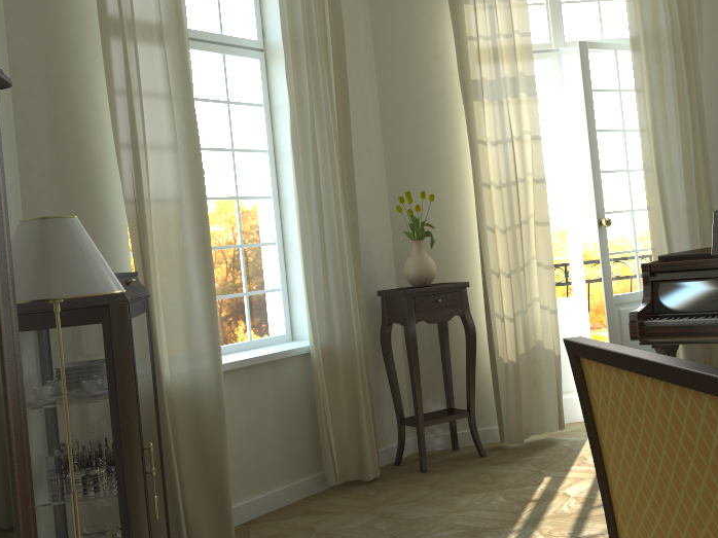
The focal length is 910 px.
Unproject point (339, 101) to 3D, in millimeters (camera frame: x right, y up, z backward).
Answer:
(-116, 1026, -5550)

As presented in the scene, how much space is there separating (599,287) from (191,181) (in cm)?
1021

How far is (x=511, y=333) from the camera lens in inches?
237

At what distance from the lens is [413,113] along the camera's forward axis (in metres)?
6.15

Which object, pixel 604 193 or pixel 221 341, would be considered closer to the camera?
pixel 221 341

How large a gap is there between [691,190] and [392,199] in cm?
206

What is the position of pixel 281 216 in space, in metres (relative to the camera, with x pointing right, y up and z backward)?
(-0.49, 0.33, -5.75)

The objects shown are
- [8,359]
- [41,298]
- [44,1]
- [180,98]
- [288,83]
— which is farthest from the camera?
[288,83]

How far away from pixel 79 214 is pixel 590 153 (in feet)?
11.7

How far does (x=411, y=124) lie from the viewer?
615 centimetres

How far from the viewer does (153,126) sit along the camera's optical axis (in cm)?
444

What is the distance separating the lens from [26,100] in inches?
161

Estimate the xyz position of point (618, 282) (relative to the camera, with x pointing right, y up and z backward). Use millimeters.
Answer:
(1833, -94, -6398)

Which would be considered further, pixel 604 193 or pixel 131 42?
pixel 604 193

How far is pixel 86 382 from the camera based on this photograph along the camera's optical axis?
312cm

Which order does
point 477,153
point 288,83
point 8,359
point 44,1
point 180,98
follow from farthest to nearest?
point 477,153, point 288,83, point 180,98, point 44,1, point 8,359

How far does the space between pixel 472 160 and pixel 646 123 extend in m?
1.24

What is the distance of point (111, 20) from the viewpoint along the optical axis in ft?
14.0

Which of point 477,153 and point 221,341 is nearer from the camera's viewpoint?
point 221,341

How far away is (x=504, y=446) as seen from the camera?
6054 mm

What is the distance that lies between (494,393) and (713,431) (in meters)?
4.40

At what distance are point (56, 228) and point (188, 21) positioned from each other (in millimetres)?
3085

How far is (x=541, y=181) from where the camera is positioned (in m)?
6.07
